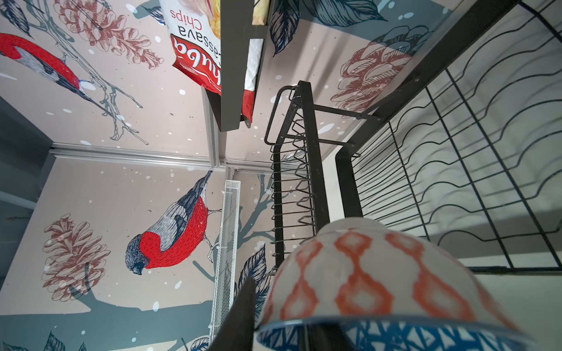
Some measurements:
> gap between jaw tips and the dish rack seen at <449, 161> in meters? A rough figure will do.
0.34 metres
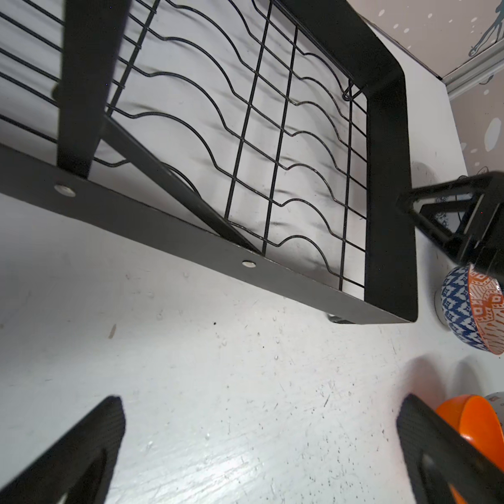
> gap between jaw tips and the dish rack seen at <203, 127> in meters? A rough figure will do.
0.19 metres
